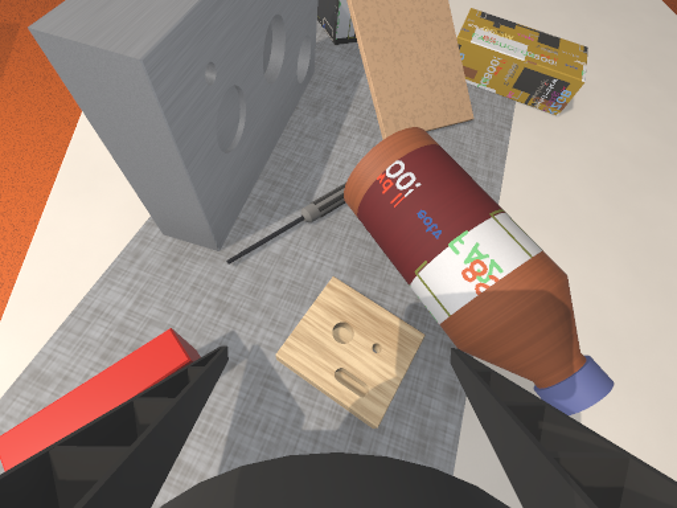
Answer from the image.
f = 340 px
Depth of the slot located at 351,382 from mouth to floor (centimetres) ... 1.0
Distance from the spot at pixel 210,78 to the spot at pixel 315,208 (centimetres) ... 9.5
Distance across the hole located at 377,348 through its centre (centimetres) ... 0.5
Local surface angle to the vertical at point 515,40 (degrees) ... 90
